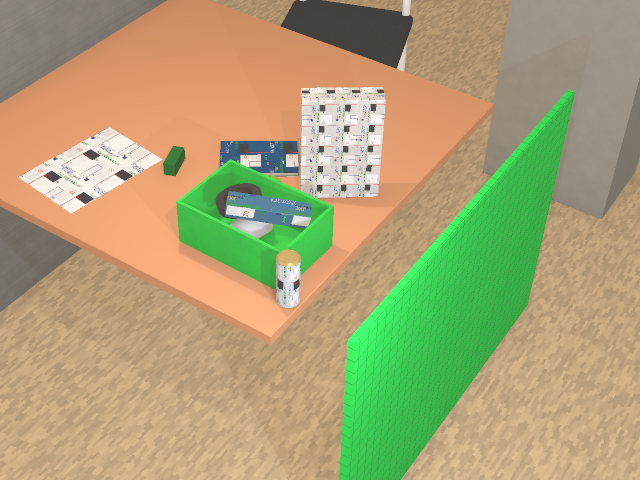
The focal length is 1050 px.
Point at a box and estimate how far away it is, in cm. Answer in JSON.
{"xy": [341, 141], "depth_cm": 249.2}
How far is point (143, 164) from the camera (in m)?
2.686
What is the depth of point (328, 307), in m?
3.275
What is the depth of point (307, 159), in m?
2.521
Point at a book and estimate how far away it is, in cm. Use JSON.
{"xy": [263, 156], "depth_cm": 270.6}
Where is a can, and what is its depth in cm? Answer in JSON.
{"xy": [288, 278], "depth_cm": 224.6}
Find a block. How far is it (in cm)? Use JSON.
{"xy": [174, 160], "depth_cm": 264.1}
